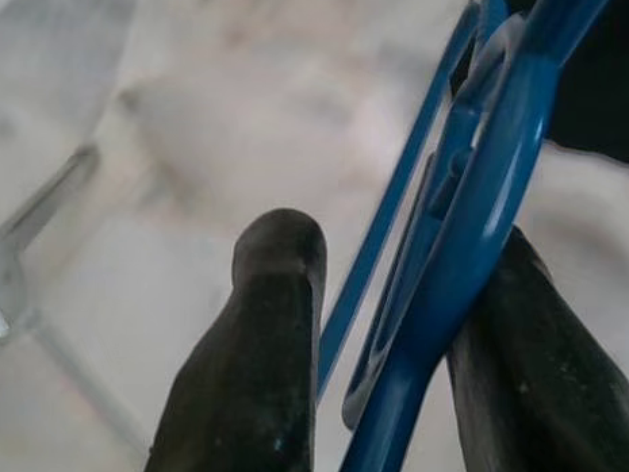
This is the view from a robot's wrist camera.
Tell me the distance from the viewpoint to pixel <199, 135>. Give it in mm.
699 mm
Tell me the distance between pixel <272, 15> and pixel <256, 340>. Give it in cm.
77.0 cm
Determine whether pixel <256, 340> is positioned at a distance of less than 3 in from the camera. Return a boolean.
True
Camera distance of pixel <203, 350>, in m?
0.065 m
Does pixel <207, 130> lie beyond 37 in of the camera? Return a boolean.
False
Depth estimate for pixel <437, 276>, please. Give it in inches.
2.8 in
